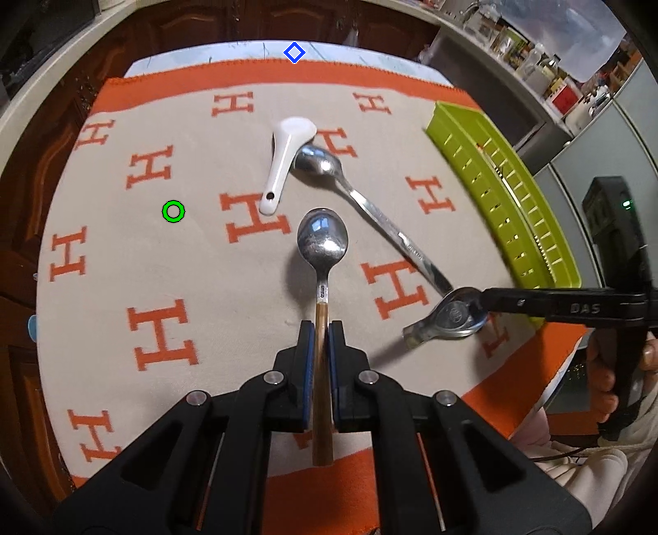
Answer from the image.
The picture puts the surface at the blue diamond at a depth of 0.324 m.
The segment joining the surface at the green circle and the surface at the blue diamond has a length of 0.356 m.
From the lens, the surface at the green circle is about 0.171 m away.
